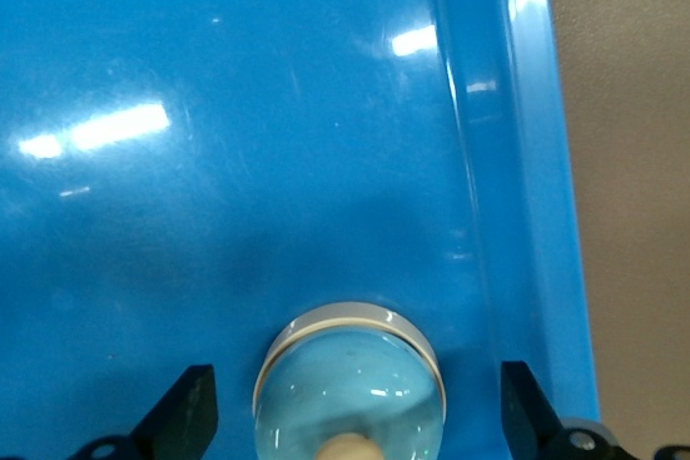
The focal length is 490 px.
> Distance of the bell from the lens in m? No need to be exact. Leave out the unit.
0.14
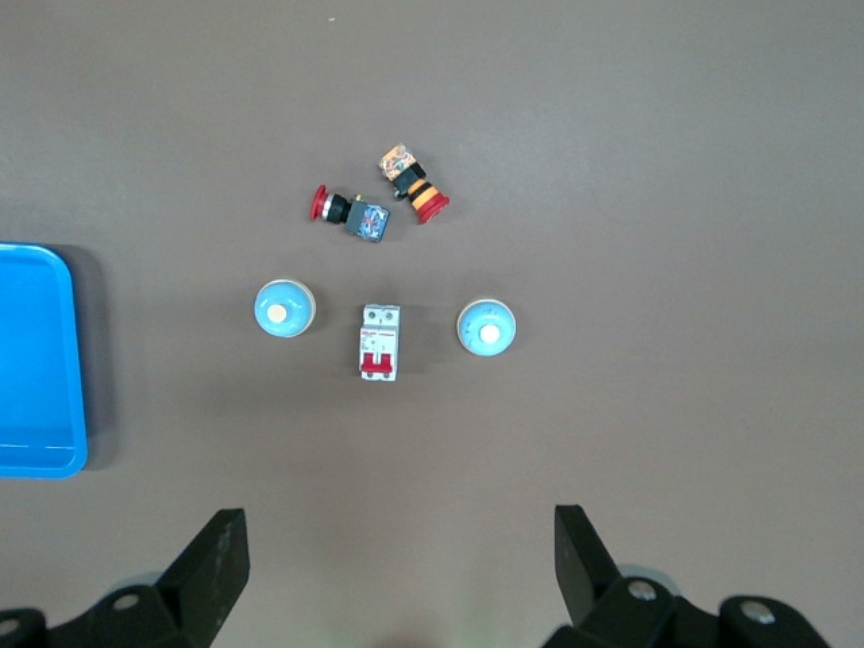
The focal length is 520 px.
> Distance of the white breaker from the lens in m? No need to be exact. Leave out the unit.
0.52
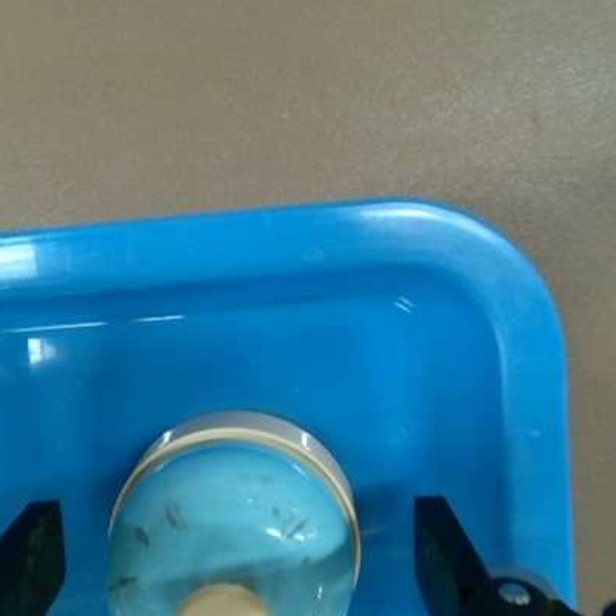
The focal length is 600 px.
> Distance of the bell from the lens in m? No need to be exact. Leave out the unit.
0.13
